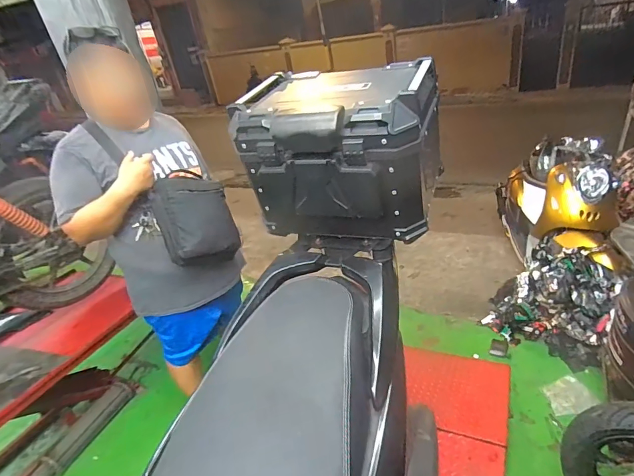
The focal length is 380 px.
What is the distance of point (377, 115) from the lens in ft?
2.112

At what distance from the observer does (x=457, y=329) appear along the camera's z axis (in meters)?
2.031

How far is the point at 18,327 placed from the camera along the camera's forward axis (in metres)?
1.971

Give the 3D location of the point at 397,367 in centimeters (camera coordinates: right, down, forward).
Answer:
(15.8, 24.9, 71.3)

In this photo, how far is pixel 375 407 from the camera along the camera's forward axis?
2.143ft

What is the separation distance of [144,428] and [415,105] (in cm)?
210.8

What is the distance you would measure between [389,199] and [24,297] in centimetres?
175.6

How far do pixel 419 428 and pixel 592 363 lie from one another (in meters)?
1.290

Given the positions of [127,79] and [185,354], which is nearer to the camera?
[127,79]

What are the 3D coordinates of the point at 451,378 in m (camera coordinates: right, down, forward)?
(0.626, 0.646, 1.677)

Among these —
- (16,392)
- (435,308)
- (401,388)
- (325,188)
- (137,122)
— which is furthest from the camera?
(435,308)

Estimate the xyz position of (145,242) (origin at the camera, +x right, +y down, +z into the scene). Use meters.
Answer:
(-0.558, 0.014, 1.309)

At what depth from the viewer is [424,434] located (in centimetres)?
87.3

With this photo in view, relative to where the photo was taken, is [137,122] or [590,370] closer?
[137,122]

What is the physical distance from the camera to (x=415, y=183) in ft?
2.402

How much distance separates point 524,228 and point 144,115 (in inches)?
95.08

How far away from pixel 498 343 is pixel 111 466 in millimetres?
1963

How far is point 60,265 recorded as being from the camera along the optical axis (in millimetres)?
1878

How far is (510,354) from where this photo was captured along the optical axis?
1792mm

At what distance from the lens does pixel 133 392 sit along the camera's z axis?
7.001ft

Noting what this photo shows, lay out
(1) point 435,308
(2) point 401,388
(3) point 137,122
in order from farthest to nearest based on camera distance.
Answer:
(1) point 435,308, (3) point 137,122, (2) point 401,388

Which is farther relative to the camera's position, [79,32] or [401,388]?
[79,32]

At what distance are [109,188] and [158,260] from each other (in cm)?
26.9
